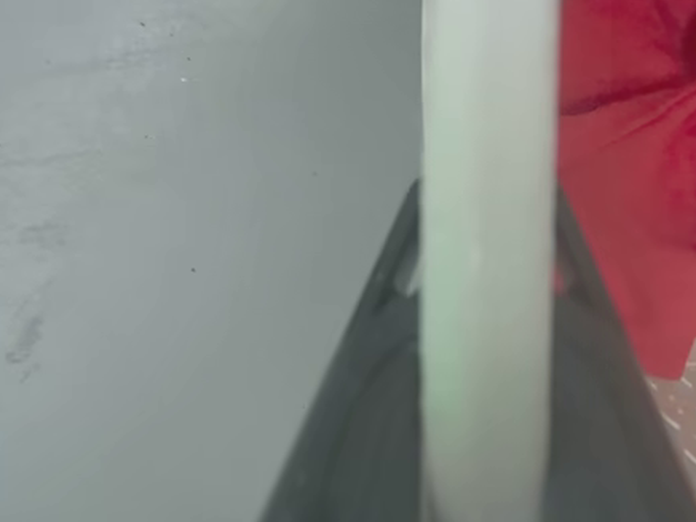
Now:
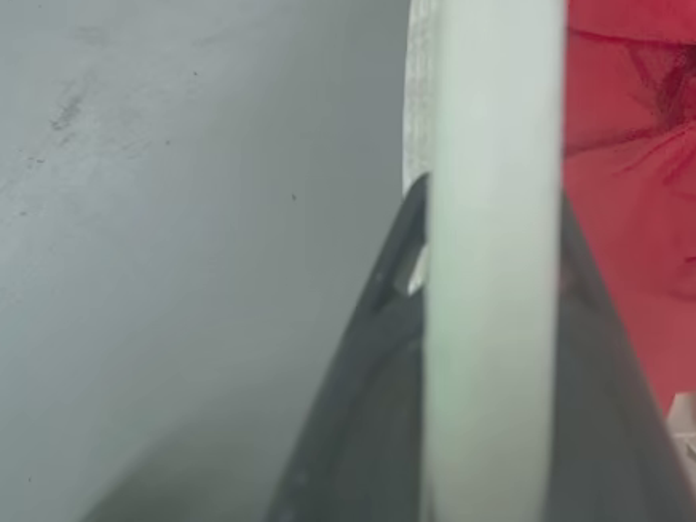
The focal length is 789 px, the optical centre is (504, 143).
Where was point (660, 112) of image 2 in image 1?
[684, 61]
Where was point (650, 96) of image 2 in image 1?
[675, 44]
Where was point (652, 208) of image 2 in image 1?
[675, 163]
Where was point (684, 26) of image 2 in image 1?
out of view
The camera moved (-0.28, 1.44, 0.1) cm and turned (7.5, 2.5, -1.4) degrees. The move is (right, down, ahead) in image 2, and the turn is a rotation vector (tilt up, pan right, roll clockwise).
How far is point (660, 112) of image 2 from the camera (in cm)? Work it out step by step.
Same point in image 1: (684, 61)
Lens distortion: small
Corrected for the turn = (684, 61) rotated by (-7.5, -2.5, 1.4) degrees = (648, 169)
Shift in y = 169 - 112 = 57 px
Pixels from centre = 169 - 143 = 26 px
Depth = (focal length × move down - pixels from centre × move ahead) / shift = (789 × 1.44 - 26 × 0.1) / 57 = (1136.16 - 2.6) / 57 = 1133.56 / 57 = 19.9 cm
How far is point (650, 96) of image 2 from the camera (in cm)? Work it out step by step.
Same point in image 1: (675, 44)
Lens distortion: small
Corrected for the turn = (675, 44) rotated by (-7.5, -2.5, 1.4) degrees = (639, 152)
Shift in y = 152 - 96 = 56 px
Pixels from centre = 152 - 143 = 9 px
Depth = (focal length × move down - pixels from centre × move ahead) / shift = (789 × 1.44 - 9 × 0.1) / 56 = (1136.16 - 0.9) / 56 = 1135.26 / 56 = 20.3 cm
